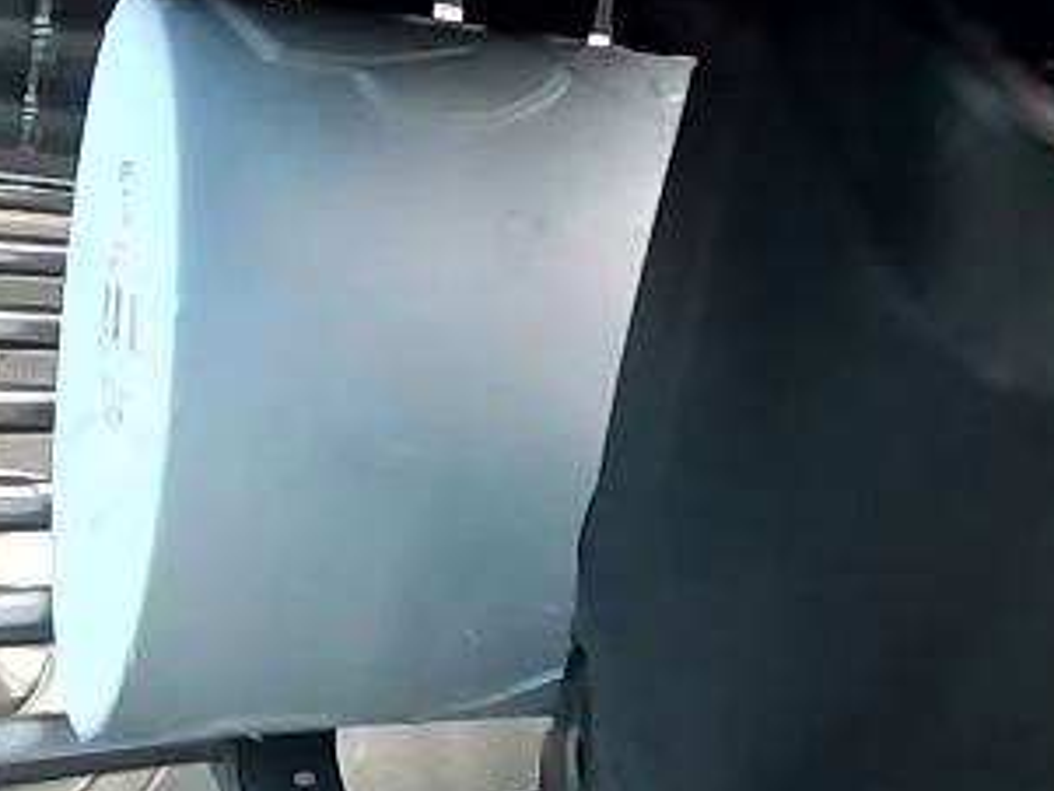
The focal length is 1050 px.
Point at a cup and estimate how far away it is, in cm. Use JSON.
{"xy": [344, 369], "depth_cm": 7.8}
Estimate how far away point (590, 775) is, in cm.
7.4
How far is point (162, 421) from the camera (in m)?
0.076
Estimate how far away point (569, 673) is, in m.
0.080
